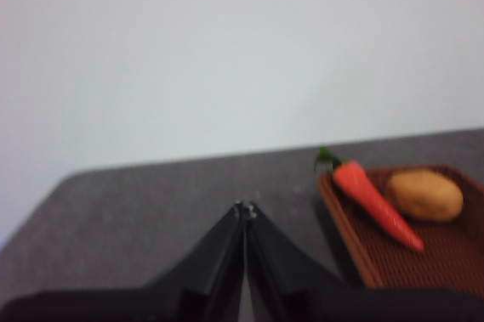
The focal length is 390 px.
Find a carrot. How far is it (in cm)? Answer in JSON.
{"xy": [350, 177], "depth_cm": 50.1}
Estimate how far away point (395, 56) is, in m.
0.775
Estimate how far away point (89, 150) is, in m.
0.774
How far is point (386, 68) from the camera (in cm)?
78.2
